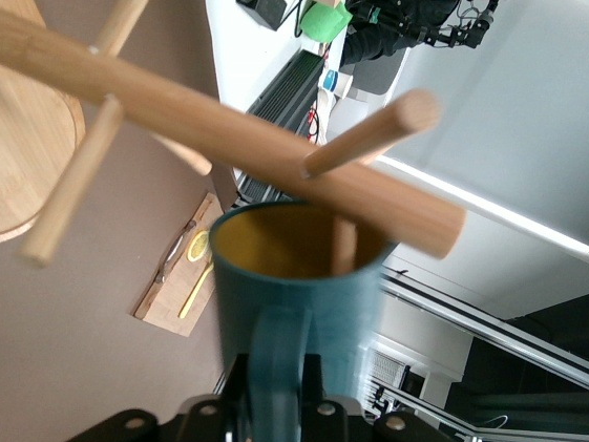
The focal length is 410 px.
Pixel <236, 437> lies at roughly 12.5 cm from the camera.
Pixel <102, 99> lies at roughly 17.4 cm from the camera.
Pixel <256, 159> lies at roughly 16.3 cm from the camera.
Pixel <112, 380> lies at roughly 67.2 cm from the camera.
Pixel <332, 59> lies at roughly 110.6 cm from the camera.
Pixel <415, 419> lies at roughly 10.9 cm from the camera.
